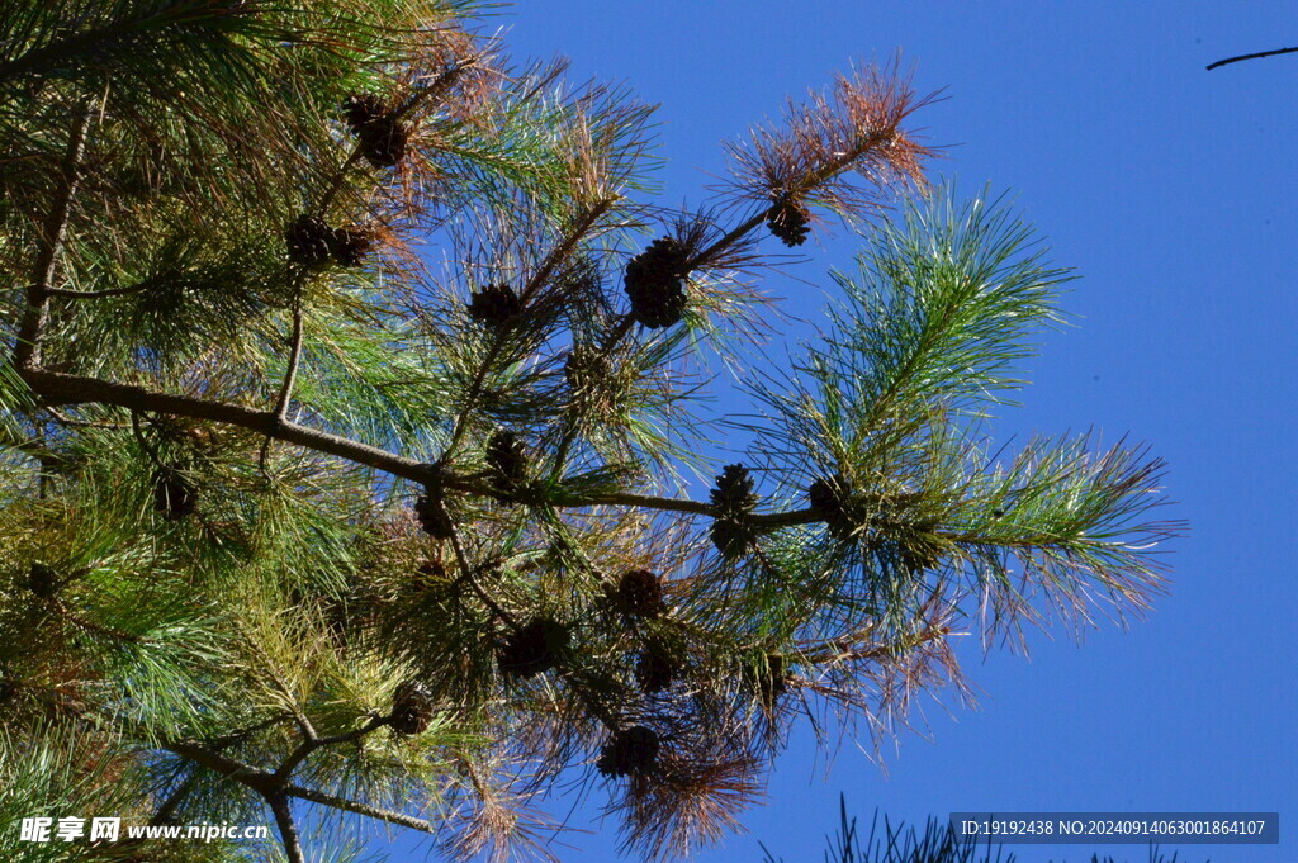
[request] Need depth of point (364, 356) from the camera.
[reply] About 1.50 meters
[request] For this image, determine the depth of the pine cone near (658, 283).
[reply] About 1.22 meters
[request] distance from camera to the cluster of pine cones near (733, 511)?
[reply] About 1.22 meters
